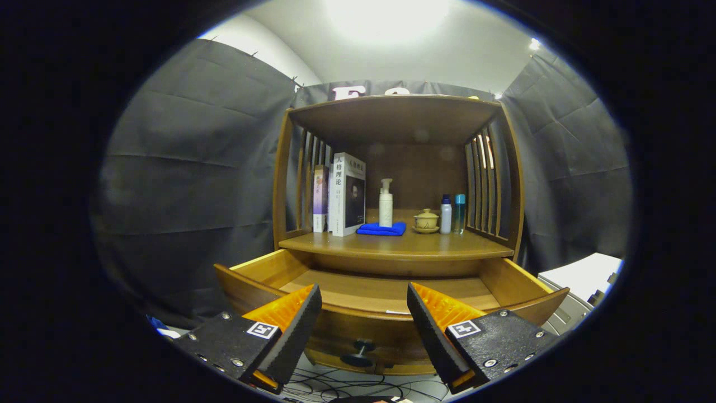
1. Roughly how far is pixel <434, 168> from pixel <485, 212> in the actual scene (cm)? No need to be exact.
29
2. Quick one: depth of the small lidded cup (cm)? No need to be exact.
55
3. Find the folded blue cloth. Give the pixel, then the depth in cm.
<378, 230>, 55 cm
